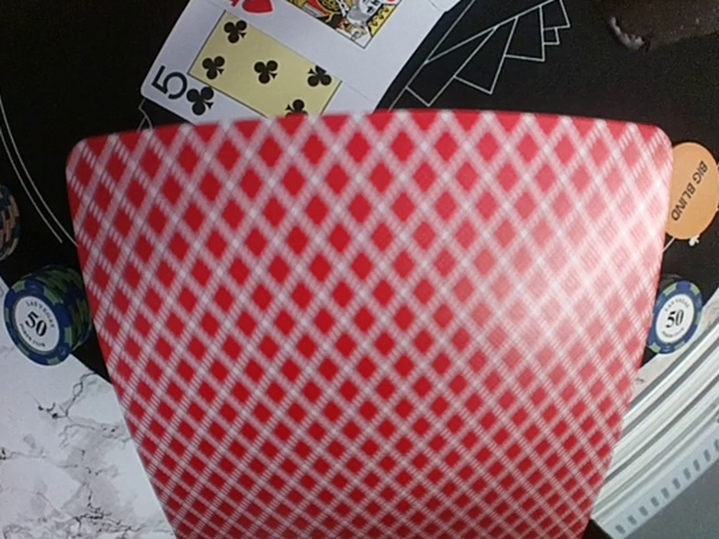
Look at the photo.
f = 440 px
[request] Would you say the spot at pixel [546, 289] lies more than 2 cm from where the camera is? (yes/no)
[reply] Yes.
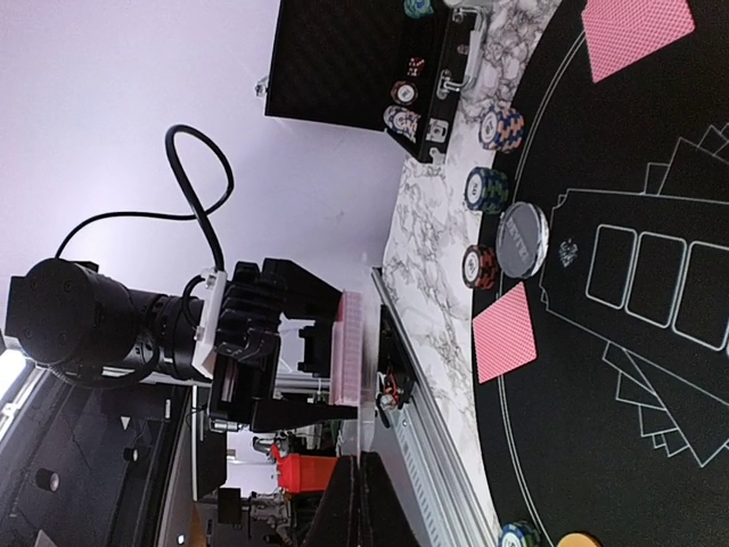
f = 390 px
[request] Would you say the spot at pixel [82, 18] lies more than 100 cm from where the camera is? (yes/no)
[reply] No.
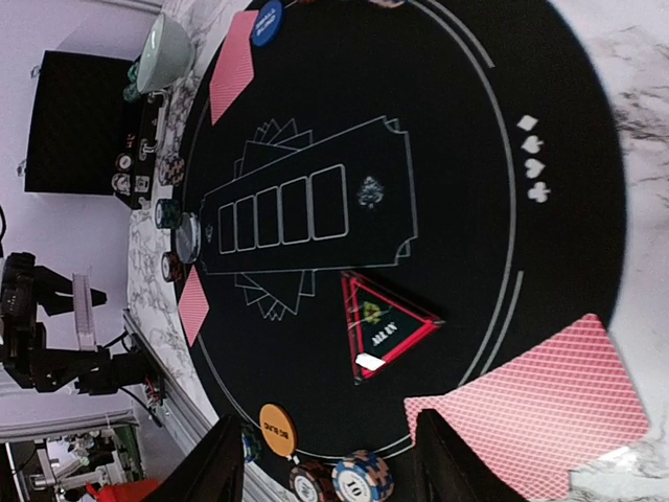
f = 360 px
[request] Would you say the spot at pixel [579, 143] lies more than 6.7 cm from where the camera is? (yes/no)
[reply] Yes.
